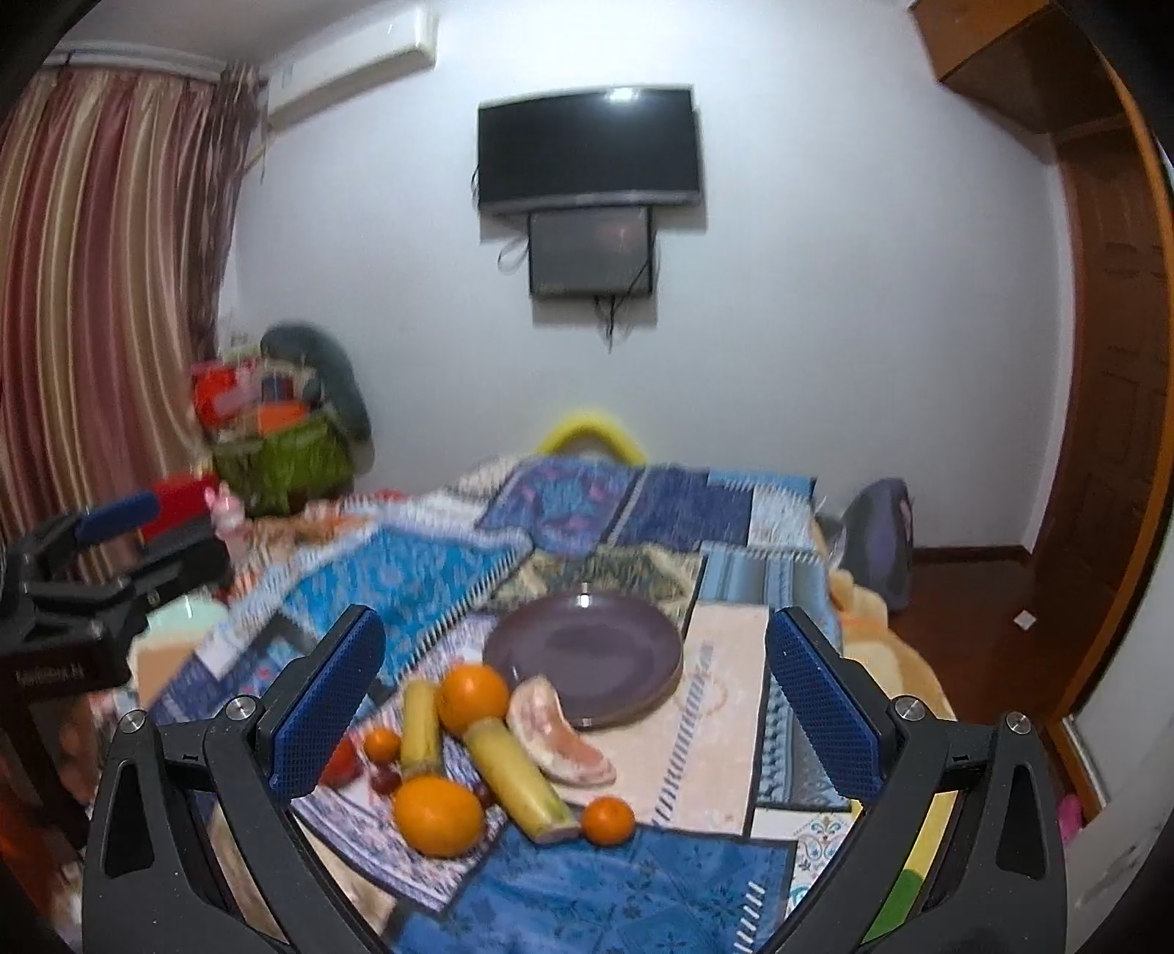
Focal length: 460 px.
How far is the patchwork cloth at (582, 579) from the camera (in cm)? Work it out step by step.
Actual size ≈ 23.8 cm
Opposite edges: (514, 573), (695, 591)
Size in the image = √((695 - 514)² + (591 - 573)²) = 182 px
Depth = focal length × actual size / size in the image = 460 × 23.8 / 182 = 60.2 cm
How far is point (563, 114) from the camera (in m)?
1.116
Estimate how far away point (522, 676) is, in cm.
40.7
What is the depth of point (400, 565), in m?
0.556
